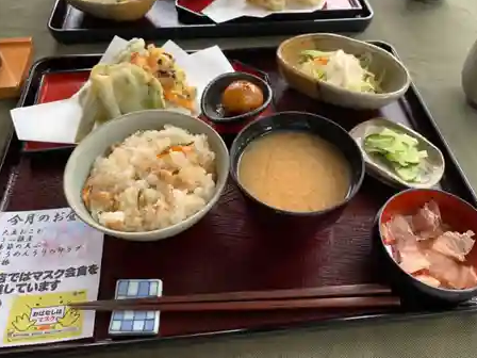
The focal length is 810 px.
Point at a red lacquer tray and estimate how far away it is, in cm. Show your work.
Pixel: (75, 83)
Endpoints: (36, 102), (264, 72)
Apparent size = sqrt((264 - 36)^2 + (102 - 72)^2) = 230 px
Physical size: about 20.8 cm
Depth = focal length * physical size / apparent size = 810 * 20.8 / 230 = 73.3 cm
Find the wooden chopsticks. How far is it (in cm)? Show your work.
Pixel: (258, 300)
Endpoints: (72, 307), (395, 297)
Apparent size = sqrt((395 - 72)^2 + (307 - 297)^2) = 323 px
Physical size: about 22.2 cm
Depth = focal length * physical size / apparent size = 810 * 22.2 / 323 = 55.7 cm
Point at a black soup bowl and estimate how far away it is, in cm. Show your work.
Pixel: (313, 129)
Endpoints: (234, 140), (364, 171)
Apparent size = sqrt((364 - 234)^2 + (171 - 140)^2) = 134 px
Physical size: about 10.4 cm
Depth = focal length * physical size / apparent size = 810 * 10.4 / 134 = 62.9 cm
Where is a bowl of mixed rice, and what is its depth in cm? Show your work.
Pixel: (146, 174)
Endpoints: (65, 193), (227, 157)
Apparent size = sqrt((227 - 65)^2 + (193 - 157)^2) = 166 px
Physical size: about 12.4 cm
Depth = focal length * physical size / apparent size = 810 * 12.4 / 166 = 60.5 cm
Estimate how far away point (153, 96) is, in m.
0.678
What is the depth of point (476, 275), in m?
0.555
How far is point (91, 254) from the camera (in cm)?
58.4
